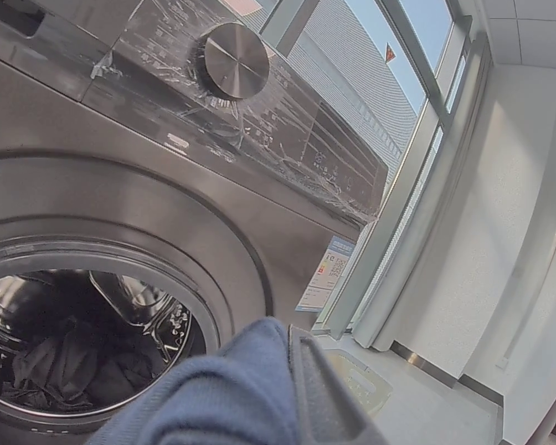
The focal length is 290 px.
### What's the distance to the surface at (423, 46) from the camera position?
~1.69 m

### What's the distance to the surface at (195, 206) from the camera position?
~0.24 m

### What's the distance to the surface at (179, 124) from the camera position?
~0.19 m

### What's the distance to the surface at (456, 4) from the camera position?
~1.72 m

